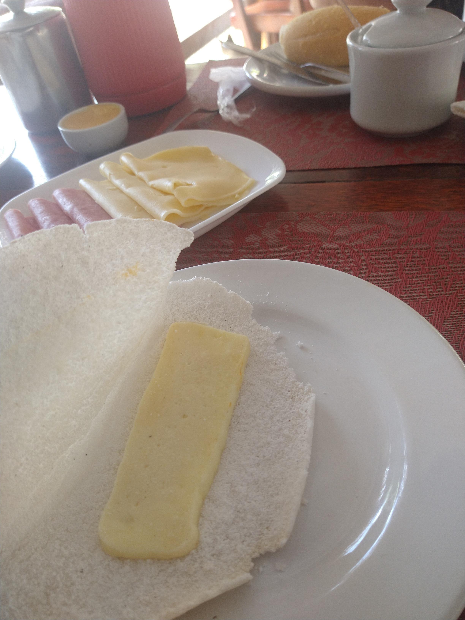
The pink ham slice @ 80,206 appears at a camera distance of 53.5 cm.
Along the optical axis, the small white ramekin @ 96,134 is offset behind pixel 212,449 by 27.1 cm.
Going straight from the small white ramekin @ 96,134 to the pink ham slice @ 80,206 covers 13.7 cm.
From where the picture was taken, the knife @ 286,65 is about 68.0 cm away.
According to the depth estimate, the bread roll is 64.0 cm from the camera.
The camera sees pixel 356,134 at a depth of 58.8 cm.
